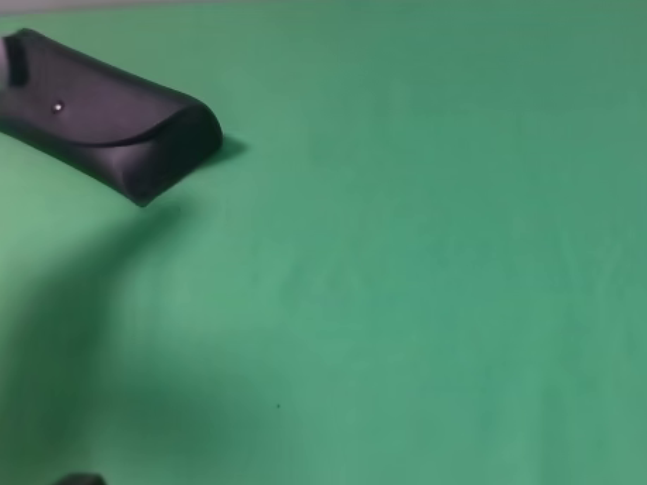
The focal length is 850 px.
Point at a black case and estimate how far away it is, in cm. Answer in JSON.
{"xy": [103, 121], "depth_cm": 53.2}
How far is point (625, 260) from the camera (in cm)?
46.0
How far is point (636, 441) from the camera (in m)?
0.39
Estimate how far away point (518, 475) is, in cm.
38.4
